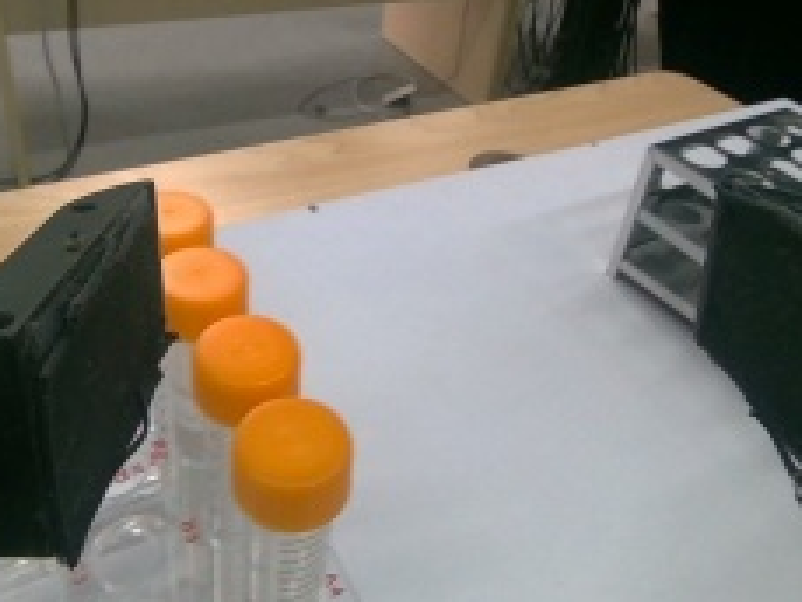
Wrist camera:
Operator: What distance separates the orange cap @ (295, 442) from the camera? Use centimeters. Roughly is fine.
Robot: Somewhere near 13 cm.
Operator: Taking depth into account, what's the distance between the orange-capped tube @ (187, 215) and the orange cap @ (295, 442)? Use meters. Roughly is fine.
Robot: Just about 0.07 m.
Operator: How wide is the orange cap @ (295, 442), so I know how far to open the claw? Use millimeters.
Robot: I'd say 19 mm.
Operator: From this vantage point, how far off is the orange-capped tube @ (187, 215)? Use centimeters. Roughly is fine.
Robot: Looks like 18 cm.
